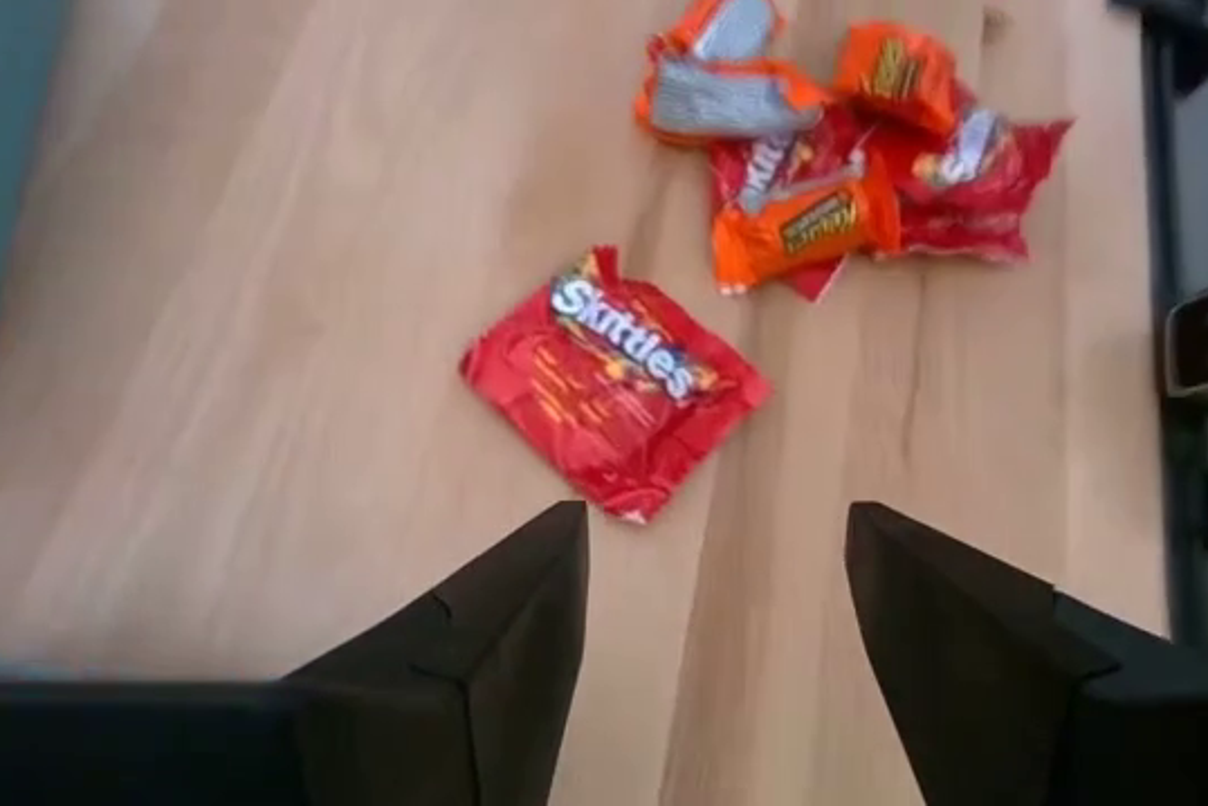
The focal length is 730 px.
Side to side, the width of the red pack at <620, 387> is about 0.082 m.
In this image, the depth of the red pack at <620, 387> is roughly 0.247 m.
